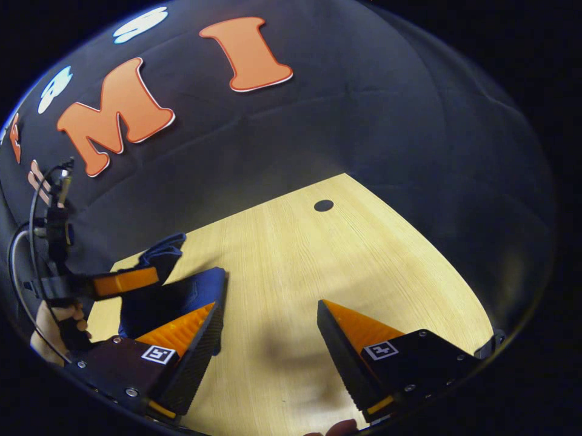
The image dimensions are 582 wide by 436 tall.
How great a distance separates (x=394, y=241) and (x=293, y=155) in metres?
0.369

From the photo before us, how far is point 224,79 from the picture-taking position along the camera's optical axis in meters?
0.330

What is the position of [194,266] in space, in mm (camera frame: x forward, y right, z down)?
(470, -260, 153)

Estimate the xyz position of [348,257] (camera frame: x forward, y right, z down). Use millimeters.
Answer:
(327, 103, 78)

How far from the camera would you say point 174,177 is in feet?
1.557

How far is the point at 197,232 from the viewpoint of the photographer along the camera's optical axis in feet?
1.992

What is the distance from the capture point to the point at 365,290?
25.8cm

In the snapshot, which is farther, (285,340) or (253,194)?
(253,194)

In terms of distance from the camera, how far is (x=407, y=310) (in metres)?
0.201

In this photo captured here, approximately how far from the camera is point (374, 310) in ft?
0.735

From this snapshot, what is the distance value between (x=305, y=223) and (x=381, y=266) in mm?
215

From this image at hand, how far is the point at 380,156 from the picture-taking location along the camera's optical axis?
0.545 meters

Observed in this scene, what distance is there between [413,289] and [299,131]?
0.475 meters

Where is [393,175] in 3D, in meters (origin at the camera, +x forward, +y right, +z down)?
(0.590, 0.356, -0.163)

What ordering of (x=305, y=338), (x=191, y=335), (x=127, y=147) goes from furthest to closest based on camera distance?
(x=127, y=147) → (x=305, y=338) → (x=191, y=335)

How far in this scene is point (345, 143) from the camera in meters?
0.514

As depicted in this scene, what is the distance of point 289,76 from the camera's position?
0.359 metres

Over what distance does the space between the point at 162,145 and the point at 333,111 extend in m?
0.467

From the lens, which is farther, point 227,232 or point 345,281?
point 227,232

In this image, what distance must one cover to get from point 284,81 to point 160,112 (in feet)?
1.063

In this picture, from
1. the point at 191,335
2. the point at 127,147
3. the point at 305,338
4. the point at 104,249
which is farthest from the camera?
the point at 104,249

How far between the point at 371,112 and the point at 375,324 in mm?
556

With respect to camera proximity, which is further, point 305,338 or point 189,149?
point 189,149
